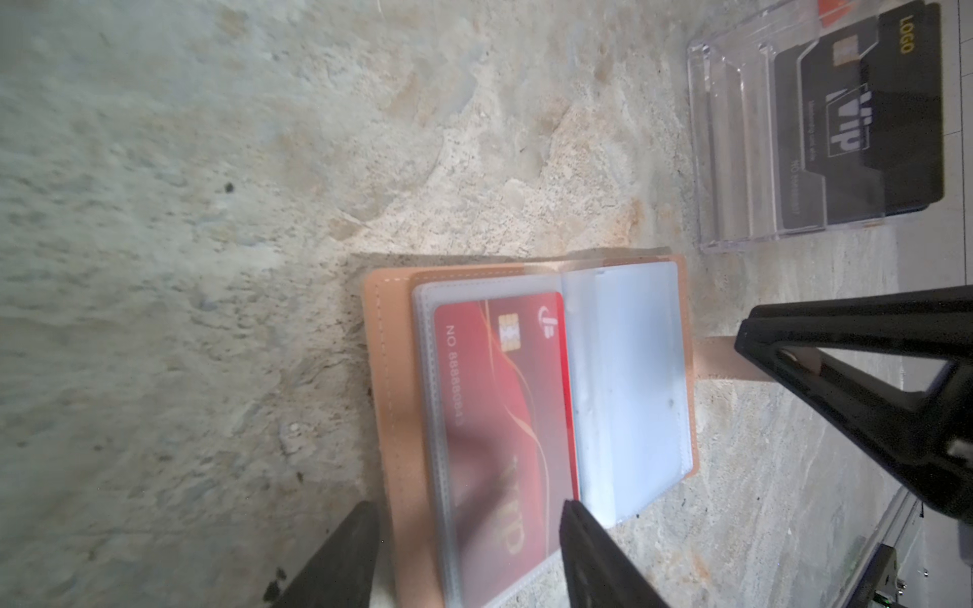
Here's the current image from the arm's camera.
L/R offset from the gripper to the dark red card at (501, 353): 10 millimeters right
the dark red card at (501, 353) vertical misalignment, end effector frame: 33 millimeters up
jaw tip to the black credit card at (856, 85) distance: 259 millimeters
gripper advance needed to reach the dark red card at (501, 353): 27 millimeters
